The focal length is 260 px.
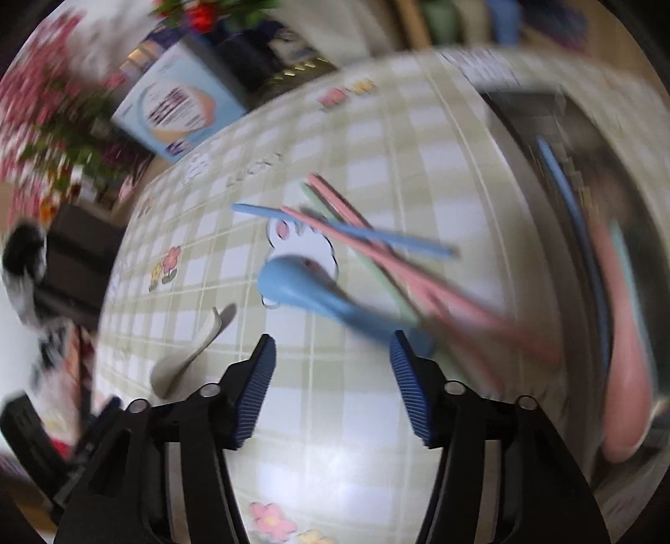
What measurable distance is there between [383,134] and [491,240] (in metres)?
0.14

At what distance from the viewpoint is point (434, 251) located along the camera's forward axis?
0.15m

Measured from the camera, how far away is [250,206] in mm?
245

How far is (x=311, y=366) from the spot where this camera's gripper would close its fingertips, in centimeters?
4.3

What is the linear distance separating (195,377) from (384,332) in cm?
17.8

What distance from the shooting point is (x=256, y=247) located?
0.744 ft

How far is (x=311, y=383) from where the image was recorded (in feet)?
0.52

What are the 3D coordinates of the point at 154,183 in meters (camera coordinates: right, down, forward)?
(-0.418, -0.226, 0.483)

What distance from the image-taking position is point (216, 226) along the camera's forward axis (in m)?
0.27

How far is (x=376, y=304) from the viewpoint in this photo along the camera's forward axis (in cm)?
16.1

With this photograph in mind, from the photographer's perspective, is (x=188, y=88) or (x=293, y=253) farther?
(x=188, y=88)

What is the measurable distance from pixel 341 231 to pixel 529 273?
0.425 ft

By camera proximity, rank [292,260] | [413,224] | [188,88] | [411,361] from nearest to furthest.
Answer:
[411,361]
[413,224]
[292,260]
[188,88]

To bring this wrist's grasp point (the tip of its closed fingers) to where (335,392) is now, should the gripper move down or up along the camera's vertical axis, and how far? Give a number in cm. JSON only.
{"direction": "down", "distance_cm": 3.5}

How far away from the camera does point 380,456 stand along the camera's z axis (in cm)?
12.4

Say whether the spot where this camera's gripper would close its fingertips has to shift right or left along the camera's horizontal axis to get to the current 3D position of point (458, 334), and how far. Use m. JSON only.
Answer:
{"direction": "right", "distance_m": 0.071}

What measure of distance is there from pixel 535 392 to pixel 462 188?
0.14 m

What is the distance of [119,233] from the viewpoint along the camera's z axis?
608 mm

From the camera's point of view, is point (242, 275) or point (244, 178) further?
point (244, 178)

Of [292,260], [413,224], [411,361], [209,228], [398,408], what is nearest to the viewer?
[411,361]

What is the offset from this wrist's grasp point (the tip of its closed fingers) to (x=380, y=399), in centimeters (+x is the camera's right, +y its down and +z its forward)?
(2.8, 3.4, 0.9)

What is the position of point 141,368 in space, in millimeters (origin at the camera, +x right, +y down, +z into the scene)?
(-244, 117, 255)

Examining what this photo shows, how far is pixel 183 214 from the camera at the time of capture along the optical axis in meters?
0.33

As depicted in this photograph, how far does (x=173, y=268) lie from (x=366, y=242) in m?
0.25

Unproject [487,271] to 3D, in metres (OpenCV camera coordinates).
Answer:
(0.095, -0.004, 0.137)

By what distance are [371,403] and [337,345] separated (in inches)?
1.70

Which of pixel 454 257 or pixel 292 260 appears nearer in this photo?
pixel 454 257
